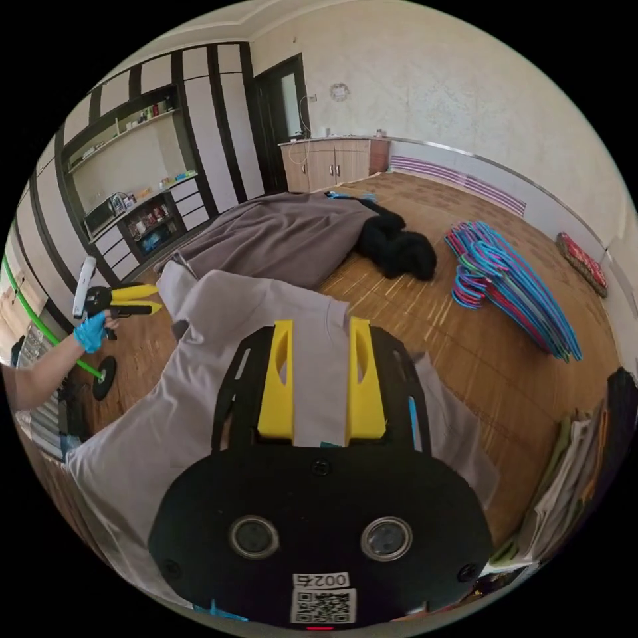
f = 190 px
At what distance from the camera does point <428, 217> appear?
roughly 0.766m
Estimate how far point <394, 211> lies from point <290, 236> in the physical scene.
roughly 0.592m
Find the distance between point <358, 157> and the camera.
roughly 1.471m
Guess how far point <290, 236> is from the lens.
roughly 0.590m
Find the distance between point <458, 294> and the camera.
roughly 0.391m
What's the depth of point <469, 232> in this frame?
roughly 0.460m
